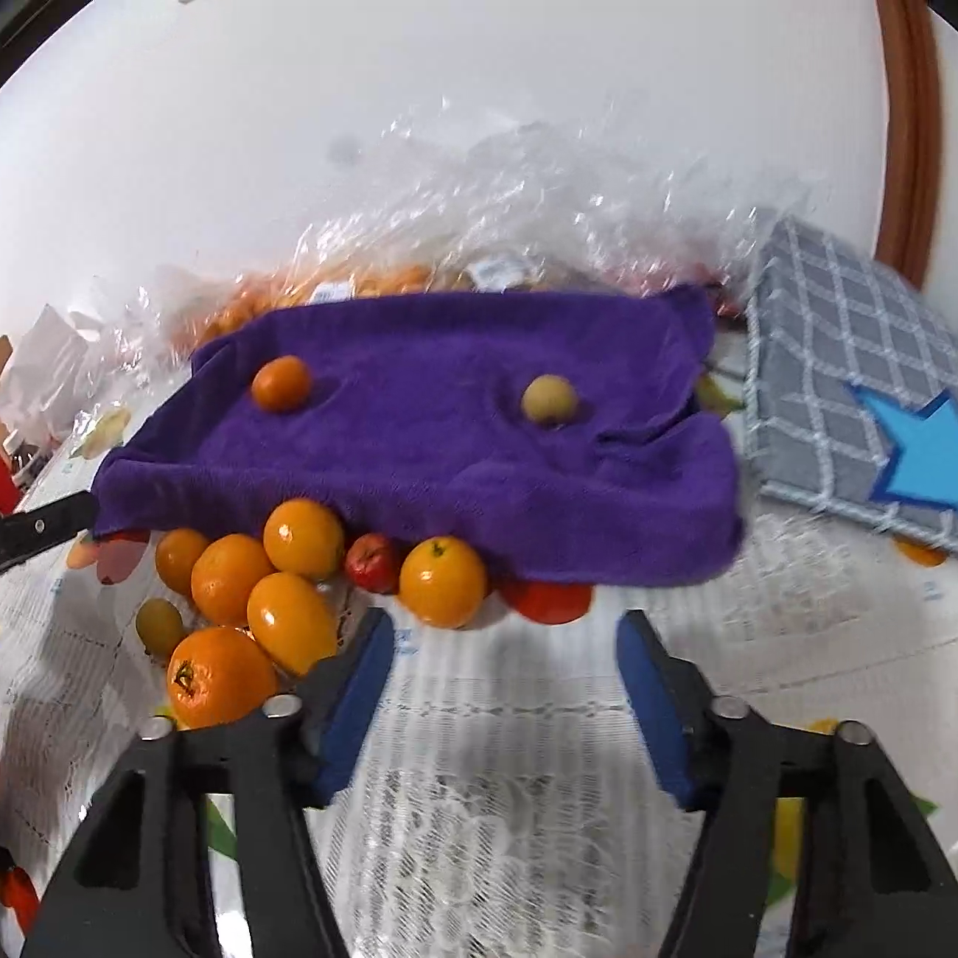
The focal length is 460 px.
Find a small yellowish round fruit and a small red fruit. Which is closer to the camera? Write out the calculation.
Small yellowish round fruit: at (549, 398), depth ≈ 22.4 cm
Small red fruit: at (373, 562), depth ≈ 16.7 cm
Depths: 16.7 < 22.4
Closer: small red fruit
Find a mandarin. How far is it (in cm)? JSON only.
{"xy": [282, 384], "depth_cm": 25.6}
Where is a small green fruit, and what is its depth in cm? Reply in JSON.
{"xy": [161, 625], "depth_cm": 15.0}
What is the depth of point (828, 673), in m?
0.13
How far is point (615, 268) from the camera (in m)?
0.33
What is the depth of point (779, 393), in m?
0.22
